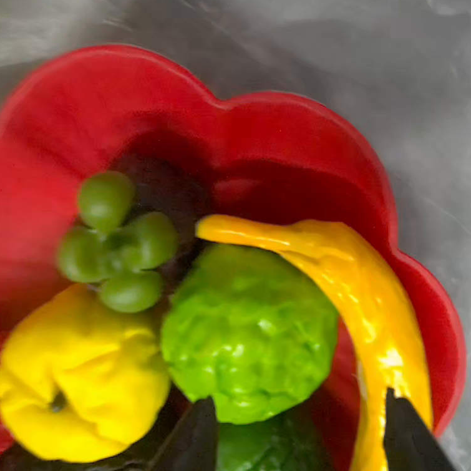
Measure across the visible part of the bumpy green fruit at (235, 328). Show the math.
Actual span ≈ 6.7 cm
Edge pixels: (179, 287), (317, 387)
Span in pixels = √((317 - 179)² + (387 - 287)²) = 170 px
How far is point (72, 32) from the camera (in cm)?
19.8
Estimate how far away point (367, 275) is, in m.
0.151
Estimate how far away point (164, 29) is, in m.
0.199
